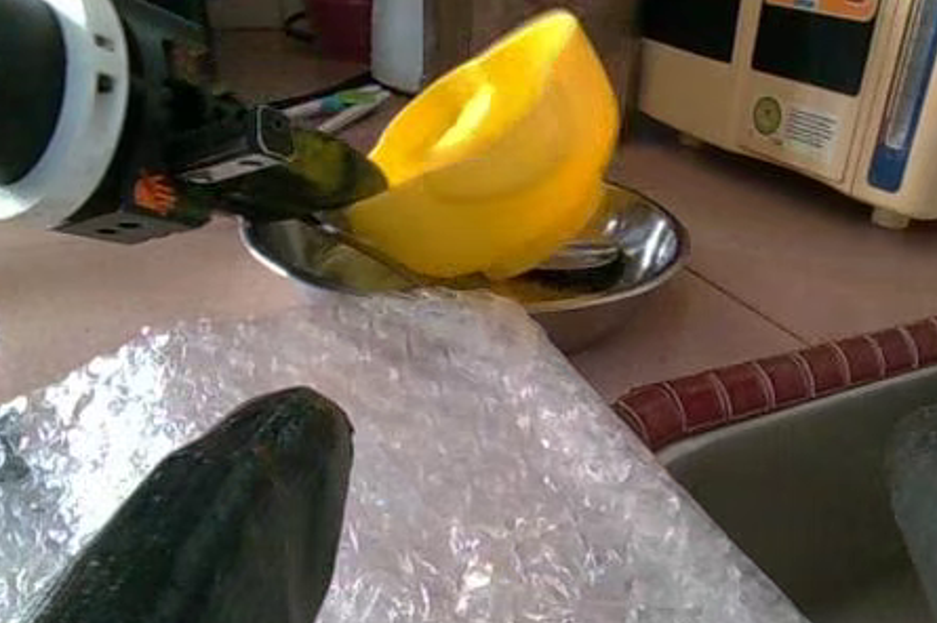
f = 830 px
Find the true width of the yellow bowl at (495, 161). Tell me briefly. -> Looks like 9.4 cm.
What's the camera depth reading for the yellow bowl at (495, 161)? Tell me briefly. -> Somewhere near 24.9 cm.
